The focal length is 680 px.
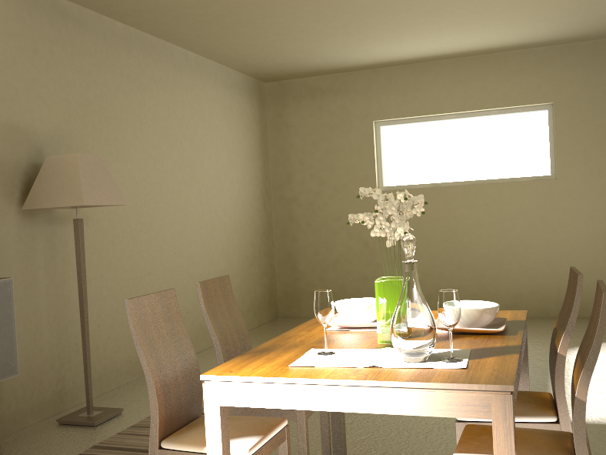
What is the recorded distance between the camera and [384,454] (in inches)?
144

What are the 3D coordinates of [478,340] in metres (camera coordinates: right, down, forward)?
(0.67, 0.43, 2.60)

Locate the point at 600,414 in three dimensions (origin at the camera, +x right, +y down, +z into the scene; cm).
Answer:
(179, 113, 413)

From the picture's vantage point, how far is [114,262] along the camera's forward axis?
215 inches

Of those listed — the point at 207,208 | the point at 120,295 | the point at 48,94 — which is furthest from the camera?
the point at 207,208

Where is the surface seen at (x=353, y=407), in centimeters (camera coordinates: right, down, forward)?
(16, 55, 210)

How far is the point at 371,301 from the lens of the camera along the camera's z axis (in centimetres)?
316

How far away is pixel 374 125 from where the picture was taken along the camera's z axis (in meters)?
8.28

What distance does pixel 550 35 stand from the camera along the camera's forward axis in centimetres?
705

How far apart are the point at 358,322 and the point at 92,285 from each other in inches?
115

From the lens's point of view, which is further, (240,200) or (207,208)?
(240,200)

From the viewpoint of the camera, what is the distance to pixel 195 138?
685 cm

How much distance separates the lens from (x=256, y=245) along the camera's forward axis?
816 centimetres

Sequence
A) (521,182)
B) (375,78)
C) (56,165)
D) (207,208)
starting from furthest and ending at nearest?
(375,78) → (521,182) → (207,208) → (56,165)

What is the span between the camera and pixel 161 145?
20.4ft

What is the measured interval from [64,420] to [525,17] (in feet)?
16.9

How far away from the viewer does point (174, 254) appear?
20.9ft

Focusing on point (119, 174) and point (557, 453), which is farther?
point (119, 174)

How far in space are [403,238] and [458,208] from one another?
5.81m

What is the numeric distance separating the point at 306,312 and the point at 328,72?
296cm

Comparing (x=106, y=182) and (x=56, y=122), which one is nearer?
(x=106, y=182)

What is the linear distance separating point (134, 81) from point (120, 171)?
0.84 m

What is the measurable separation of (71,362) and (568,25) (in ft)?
18.0
